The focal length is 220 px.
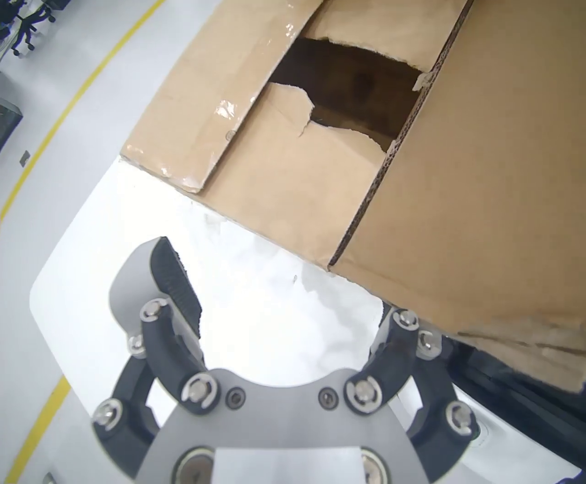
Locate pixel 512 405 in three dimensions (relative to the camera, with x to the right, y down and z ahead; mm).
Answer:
(551, 390, 463)

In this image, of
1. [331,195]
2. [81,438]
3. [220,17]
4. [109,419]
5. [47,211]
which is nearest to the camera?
[109,419]

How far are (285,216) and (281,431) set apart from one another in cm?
13.5

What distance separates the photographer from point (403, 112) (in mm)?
307

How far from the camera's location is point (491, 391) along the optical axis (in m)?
0.50

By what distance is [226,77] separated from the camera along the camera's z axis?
199mm

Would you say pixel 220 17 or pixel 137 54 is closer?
pixel 220 17

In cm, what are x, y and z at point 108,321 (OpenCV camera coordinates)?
(-32.0, 13.9, 37.8)

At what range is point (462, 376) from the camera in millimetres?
515

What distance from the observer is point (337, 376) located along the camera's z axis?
0.06m

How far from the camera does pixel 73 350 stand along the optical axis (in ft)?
1.27

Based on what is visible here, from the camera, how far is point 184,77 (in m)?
0.21

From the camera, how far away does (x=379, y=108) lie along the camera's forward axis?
0.32 m

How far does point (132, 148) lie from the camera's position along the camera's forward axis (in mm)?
210

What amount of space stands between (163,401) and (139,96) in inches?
68.25

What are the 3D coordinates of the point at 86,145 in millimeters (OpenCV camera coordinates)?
(-1321, -654, 1361)

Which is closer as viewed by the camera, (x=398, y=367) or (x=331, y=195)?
(x=398, y=367)

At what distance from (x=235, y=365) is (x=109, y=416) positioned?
0.28 m

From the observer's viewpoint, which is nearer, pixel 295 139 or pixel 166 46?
pixel 295 139

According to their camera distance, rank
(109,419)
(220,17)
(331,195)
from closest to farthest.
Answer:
(109,419), (331,195), (220,17)

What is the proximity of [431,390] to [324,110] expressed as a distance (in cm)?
37.9

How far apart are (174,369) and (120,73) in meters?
2.17

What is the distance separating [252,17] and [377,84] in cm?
20.3
